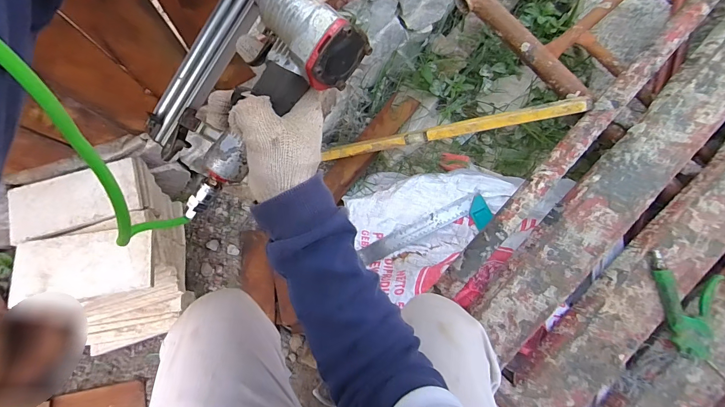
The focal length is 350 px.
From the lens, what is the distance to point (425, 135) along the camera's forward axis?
28.65 inches

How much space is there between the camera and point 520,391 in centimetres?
56.3

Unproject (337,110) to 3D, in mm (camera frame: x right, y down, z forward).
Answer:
(-64, -235, 882)

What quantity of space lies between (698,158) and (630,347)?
35.9cm

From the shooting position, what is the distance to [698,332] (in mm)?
519

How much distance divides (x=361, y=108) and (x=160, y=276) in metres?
0.598

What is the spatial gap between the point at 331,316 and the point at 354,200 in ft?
1.516

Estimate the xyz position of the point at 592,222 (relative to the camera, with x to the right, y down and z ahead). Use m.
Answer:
(0.378, 0.031, 0.577)

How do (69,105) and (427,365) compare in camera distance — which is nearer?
(427,365)

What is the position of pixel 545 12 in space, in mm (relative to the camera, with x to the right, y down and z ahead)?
(463, -485, 884)

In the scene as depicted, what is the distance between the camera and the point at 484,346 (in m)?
0.502

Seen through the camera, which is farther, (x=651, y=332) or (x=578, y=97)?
(x=578, y=97)

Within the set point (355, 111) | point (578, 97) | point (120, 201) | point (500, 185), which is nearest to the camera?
point (120, 201)

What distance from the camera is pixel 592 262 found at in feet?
1.885

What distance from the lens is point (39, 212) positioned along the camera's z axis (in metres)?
0.584

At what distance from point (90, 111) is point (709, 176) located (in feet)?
3.127

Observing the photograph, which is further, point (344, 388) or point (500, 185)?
point (500, 185)

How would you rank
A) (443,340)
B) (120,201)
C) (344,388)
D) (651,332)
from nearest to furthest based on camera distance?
(120,201) → (344,388) → (443,340) → (651,332)

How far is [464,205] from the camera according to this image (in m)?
0.747

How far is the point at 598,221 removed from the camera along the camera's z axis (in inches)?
22.73

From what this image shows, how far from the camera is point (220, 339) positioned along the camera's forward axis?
0.469 meters

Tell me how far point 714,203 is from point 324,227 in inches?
25.39

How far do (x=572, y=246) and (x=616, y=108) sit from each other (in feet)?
0.817
